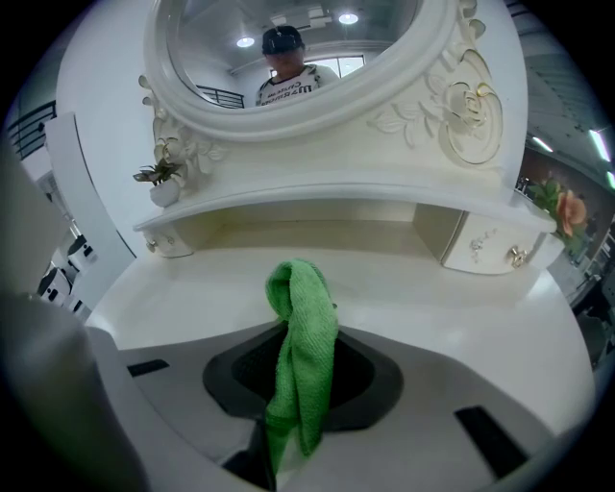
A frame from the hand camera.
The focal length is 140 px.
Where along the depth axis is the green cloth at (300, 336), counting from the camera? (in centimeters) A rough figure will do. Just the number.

8

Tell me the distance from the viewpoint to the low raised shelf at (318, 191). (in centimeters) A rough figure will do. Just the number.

11

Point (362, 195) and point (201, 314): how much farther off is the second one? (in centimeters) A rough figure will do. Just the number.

3

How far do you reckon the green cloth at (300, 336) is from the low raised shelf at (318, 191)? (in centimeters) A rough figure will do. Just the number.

11

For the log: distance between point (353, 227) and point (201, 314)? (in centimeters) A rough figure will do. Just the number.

24

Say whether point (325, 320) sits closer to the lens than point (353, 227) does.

yes

